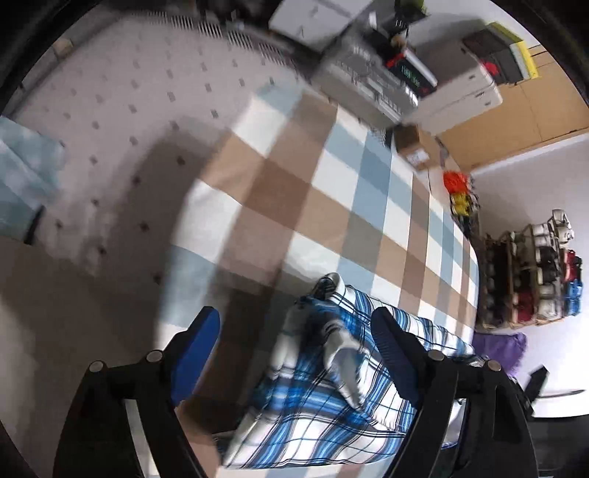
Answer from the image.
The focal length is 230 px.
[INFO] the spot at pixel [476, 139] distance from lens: 1231 millimetres
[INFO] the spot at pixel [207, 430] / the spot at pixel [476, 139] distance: 2145 millimetres
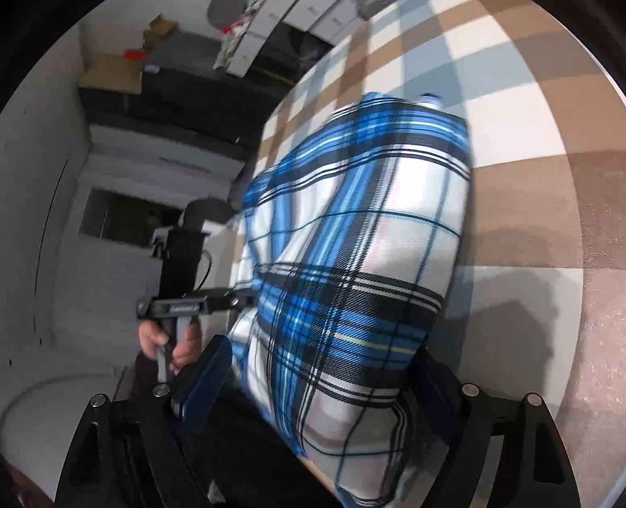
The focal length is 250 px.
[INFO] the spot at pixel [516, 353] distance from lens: 74 millimetres
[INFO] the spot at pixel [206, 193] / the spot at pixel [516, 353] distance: 3602 millimetres
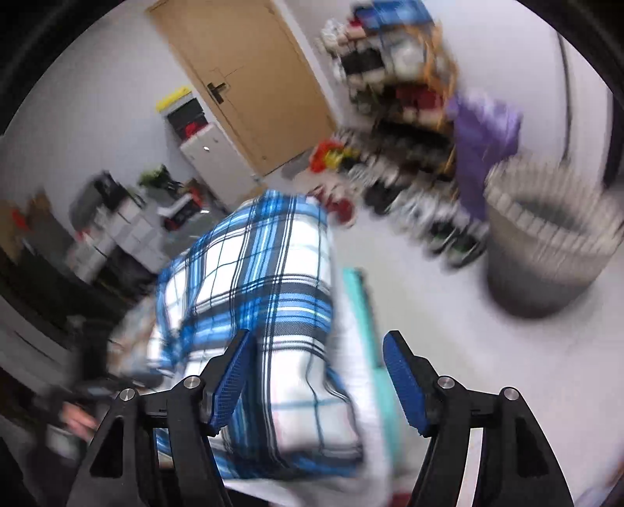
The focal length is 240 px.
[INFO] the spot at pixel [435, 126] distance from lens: 666 millimetres
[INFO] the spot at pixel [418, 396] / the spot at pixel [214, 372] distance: 77 millimetres
